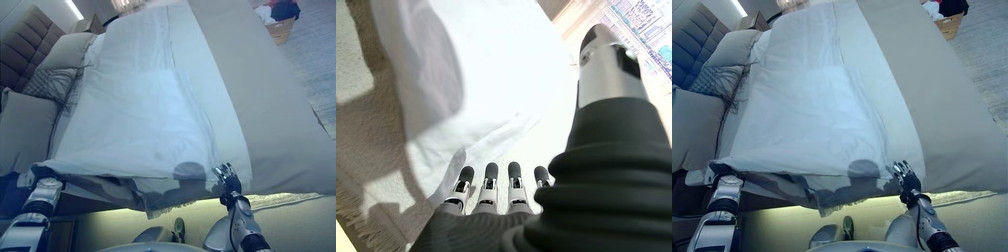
| deeper of the spot at [371, 213] and the spot at [388, 105] | the spot at [388, 105] |
| deeper of the spot at [534, 159] and the spot at [519, 198] | the spot at [534, 159] |
| deeper of the spot at [352, 167] and the spot at [553, 7] | the spot at [553, 7] |
| Distance (the spot at [519, 198], the spot at [366, 80]) | 32.2 cm |
| camera depth of the spot at [366, 80] | 27.3 cm |
